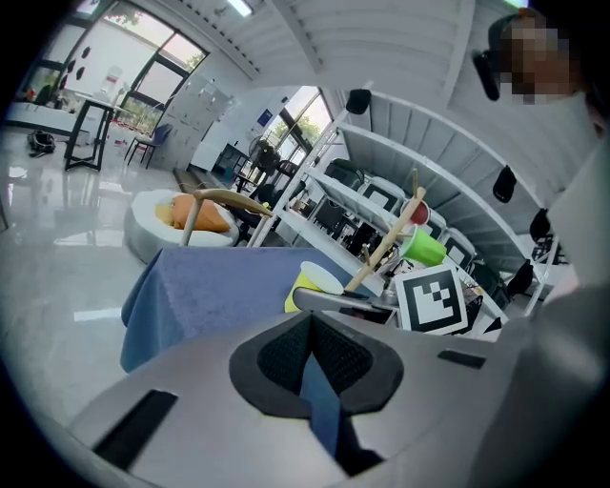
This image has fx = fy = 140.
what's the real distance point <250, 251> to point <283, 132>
That's roughly 5.216 m.
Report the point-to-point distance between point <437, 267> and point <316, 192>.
They're about 5.772 m apart.
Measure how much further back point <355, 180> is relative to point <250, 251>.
0.681 m, approximately.
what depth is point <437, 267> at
The depth is 0.109 m.
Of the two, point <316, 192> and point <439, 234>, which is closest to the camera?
Point <439, 234> sits closer.
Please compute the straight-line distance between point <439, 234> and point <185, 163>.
roughly 3.891 m
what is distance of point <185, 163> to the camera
It's about 2.137 m away.
